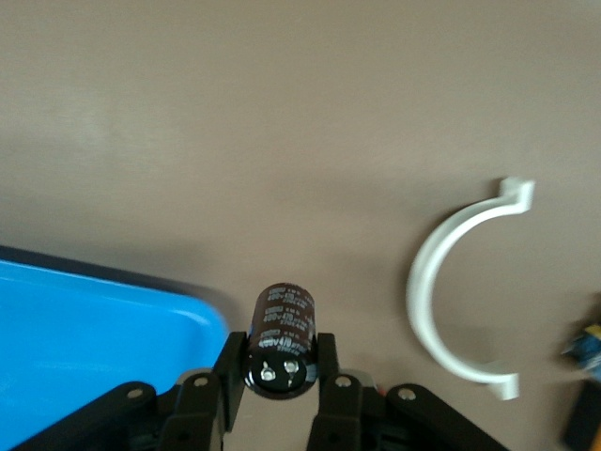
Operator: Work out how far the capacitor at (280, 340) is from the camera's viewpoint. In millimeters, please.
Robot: About 135 mm.
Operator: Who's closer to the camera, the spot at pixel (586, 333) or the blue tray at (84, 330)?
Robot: That would be the blue tray at (84, 330).
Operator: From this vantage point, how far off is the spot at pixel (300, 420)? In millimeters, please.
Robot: Estimated at 330 mm.
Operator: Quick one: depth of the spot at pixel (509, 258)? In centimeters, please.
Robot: Depth: 32.3 cm.
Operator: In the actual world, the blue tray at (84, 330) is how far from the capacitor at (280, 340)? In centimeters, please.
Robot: Just about 23.6 cm.
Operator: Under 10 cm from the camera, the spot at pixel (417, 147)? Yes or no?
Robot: No.
